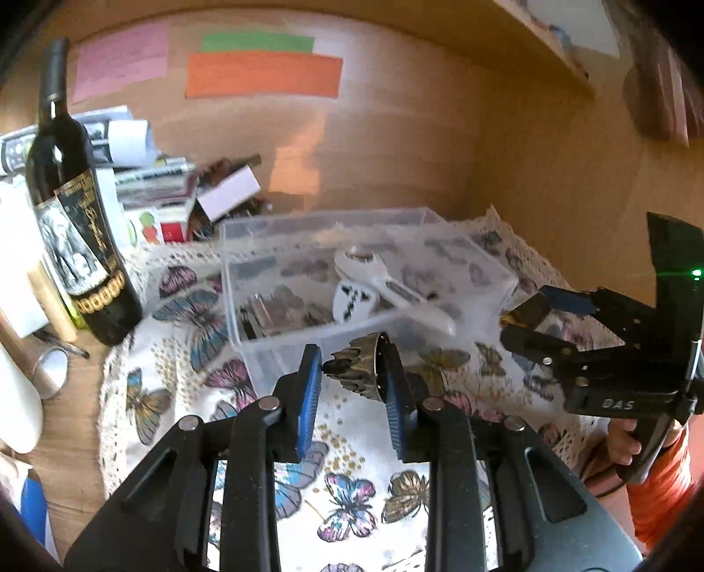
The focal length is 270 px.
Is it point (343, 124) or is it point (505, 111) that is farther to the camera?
point (505, 111)

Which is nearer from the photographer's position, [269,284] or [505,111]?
[269,284]

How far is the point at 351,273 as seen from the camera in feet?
0.906

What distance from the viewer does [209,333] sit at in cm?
21.1

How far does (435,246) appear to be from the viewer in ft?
1.331

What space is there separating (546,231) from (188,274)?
1.687 feet

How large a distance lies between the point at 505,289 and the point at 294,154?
1.030ft

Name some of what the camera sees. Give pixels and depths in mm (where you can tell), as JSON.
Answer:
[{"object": "clear plastic box", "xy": [246, 282]}, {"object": "dark wine bottle", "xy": [75, 229]}, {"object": "orange sleeve", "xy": [660, 484]}, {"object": "butterfly cloth", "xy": [352, 493], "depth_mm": 136}]

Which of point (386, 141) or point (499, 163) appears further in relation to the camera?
point (499, 163)

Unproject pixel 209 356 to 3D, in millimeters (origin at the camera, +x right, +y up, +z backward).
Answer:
(-118, -60, -196)

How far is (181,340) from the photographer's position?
20.0 centimetres

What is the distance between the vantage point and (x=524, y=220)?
396 mm

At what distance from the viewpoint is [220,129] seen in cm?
27.4

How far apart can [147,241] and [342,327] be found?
8.91 inches

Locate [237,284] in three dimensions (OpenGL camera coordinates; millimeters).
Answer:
(-123, 1, -273)

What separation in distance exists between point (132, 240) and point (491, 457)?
31.6 centimetres

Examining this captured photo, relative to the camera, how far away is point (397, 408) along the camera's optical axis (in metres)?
0.076

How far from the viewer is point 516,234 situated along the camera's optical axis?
41.6cm
